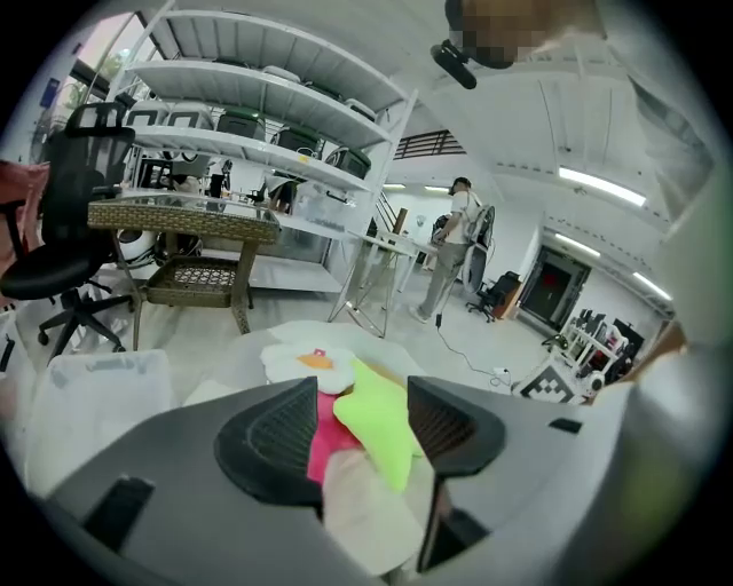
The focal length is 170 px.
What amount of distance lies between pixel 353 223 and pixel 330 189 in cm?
36.6

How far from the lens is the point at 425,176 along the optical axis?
15.381 ft

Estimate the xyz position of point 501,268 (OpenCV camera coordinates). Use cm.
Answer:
(327.5, -59.0, 353.2)

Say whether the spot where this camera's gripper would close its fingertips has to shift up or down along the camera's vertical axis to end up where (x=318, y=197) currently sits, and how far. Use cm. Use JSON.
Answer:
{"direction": "up", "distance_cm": 77.4}

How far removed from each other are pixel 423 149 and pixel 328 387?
19.673ft

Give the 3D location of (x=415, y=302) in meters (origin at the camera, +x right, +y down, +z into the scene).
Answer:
(0.731, 0.146, 2.476)

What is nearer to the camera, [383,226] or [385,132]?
[385,132]

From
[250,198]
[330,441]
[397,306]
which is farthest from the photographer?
[250,198]

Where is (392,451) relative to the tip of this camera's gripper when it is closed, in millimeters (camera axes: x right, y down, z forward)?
(55, 315, 205)

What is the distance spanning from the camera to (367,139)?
1179 mm

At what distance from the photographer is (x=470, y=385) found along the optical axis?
3.602 feet

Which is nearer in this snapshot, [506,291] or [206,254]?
[206,254]

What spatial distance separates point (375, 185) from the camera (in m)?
1.253

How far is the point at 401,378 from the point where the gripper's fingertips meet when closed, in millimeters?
666

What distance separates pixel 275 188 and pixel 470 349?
9.472ft

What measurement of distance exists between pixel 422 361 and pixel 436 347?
1.149ft

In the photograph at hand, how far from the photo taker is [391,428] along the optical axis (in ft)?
1.182

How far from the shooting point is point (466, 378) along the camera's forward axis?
117.1 centimetres

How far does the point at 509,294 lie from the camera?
3.200m

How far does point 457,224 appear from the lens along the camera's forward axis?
62.23 inches

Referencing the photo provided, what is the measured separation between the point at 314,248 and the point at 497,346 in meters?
2.686

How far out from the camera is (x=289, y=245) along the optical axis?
171.6cm

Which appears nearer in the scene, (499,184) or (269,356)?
(269,356)

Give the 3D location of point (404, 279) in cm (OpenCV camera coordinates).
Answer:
(61.0, -20.0, 262.1)

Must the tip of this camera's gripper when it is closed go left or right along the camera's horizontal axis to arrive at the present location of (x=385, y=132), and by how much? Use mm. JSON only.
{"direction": "right", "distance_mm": 142}

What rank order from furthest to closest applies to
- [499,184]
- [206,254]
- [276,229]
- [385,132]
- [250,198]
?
1. [250,198]
2. [499,184]
3. [206,254]
4. [385,132]
5. [276,229]

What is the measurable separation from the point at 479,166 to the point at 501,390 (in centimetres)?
371.9
